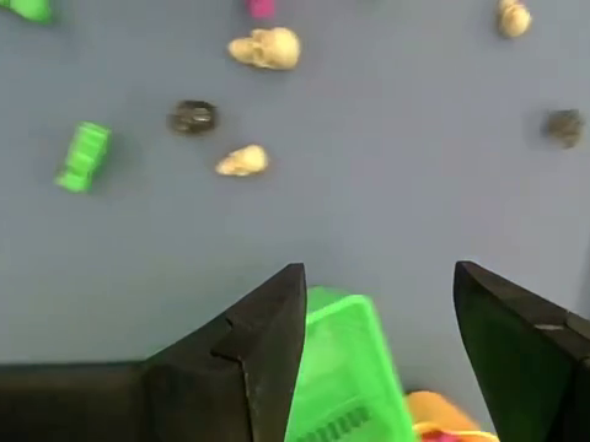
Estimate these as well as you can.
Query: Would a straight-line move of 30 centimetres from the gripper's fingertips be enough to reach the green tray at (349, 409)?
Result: yes
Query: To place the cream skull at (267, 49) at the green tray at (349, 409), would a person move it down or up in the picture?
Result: down
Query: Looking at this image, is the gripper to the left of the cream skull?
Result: no
